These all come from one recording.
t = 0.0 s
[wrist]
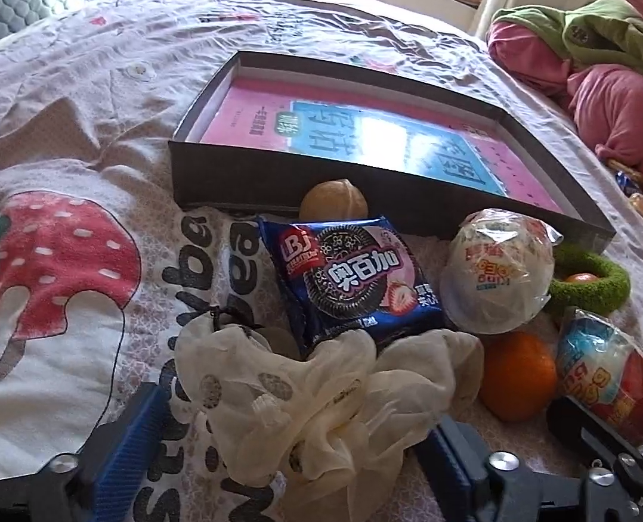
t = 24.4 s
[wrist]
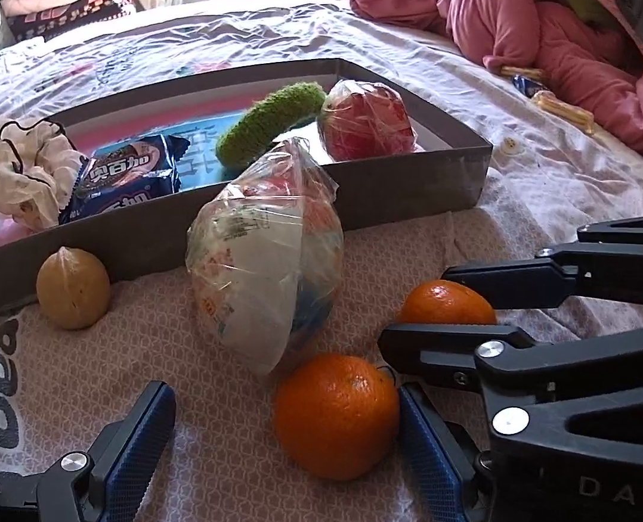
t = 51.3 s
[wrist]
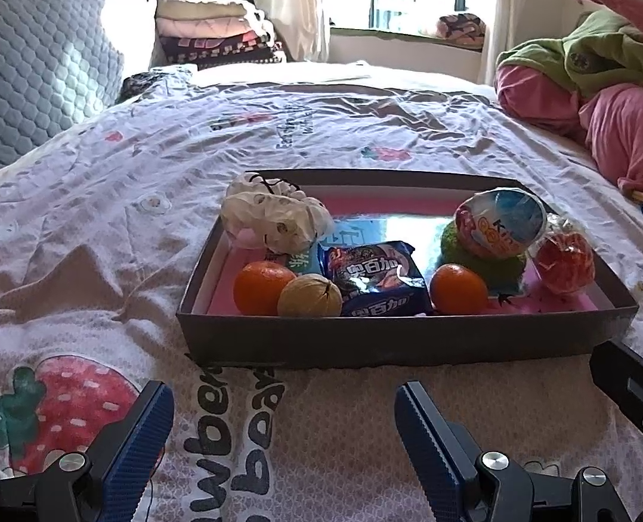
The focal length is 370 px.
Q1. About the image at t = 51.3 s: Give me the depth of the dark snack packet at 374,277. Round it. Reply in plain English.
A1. About 22 centimetres from the camera.

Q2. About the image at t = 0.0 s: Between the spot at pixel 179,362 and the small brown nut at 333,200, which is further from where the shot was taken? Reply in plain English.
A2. The small brown nut at 333,200 is more distant.

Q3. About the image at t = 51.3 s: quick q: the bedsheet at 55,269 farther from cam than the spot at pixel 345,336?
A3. yes

